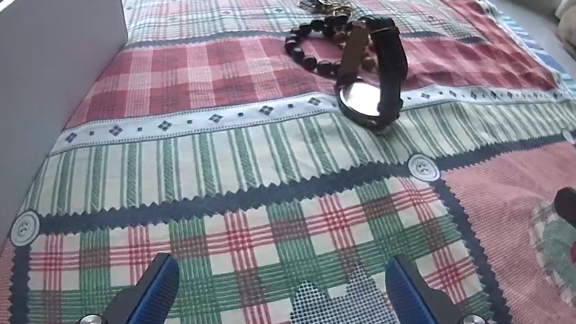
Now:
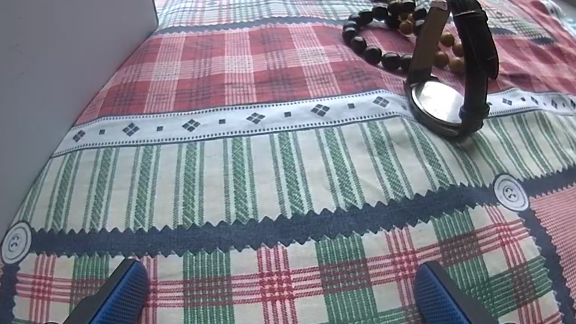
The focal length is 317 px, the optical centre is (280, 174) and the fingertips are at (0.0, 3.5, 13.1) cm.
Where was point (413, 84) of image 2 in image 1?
[341, 86]
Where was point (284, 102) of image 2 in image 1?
[237, 105]
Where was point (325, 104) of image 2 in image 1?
[269, 105]
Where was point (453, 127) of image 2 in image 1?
[373, 119]
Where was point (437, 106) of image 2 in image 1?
[360, 103]
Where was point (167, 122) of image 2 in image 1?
[145, 124]
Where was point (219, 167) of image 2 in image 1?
[190, 157]
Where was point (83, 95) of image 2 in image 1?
[71, 103]
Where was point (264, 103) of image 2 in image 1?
[222, 106]
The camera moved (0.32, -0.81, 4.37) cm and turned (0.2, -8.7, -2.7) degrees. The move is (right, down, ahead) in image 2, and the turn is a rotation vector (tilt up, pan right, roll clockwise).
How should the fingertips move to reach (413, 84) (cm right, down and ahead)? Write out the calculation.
Match in image 1: (341, 86)
Lens distortion: too large to triangulate
Depth ≈ 16.4 cm
Right of the camera ≈ 7.6 cm
Down from the camera ≈ -5.1 cm
From the fingertips = (right, down, depth) - fingertips = (7.6, -5.1, 16.4) - (0.0, 3.5, 13.1) = (7.6, -8.6, 3.3) cm
Between the fingers? no
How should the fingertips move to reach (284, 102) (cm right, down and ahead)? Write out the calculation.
Match in image 1: (237, 105)
Lens distortion: small
With the camera's turn undone = (237, 105) rotated by (-0.2, 8.7, 2.7) degrees = (289, 106)
Parallax in x = 289 - 284 = 5 px, too small to triangulate
Depth ≈ 16.3 cm
Right of the camera = (x - centre x) · depth / focal length = (284 - 280) · 16.3 / 317 = 0.2 cm
Down from the camera = (y - centre y) · depth / focal length = (102 - 174) · 16.3 / 317 = -3.7 cm
From the fingertips = (right, down, depth) - fingertips = (0.2, -3.7, 16.3) - (0.0, 3.5, 13.1) = (0.2, -7.2, 3.2) cm
Between the fingers? no
